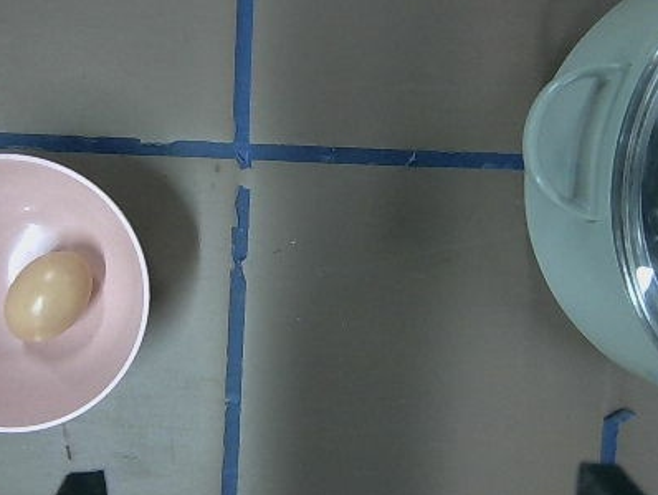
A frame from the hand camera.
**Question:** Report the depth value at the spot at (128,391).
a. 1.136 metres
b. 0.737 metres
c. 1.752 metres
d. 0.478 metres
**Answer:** d.

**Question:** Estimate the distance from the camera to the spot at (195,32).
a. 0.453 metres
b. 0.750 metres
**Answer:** a.

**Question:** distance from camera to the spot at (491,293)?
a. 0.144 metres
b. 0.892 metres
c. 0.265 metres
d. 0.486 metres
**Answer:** d.

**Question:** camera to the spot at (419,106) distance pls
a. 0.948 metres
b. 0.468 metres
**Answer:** b.

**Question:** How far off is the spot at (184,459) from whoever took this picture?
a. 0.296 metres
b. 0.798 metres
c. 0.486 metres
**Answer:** c.

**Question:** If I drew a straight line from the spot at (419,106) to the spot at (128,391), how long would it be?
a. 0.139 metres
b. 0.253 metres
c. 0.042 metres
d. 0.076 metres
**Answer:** b.

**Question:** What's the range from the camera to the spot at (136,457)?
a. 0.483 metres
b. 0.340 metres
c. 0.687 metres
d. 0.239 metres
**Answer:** a.

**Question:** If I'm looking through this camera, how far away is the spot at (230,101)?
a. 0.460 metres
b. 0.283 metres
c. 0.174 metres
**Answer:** a.

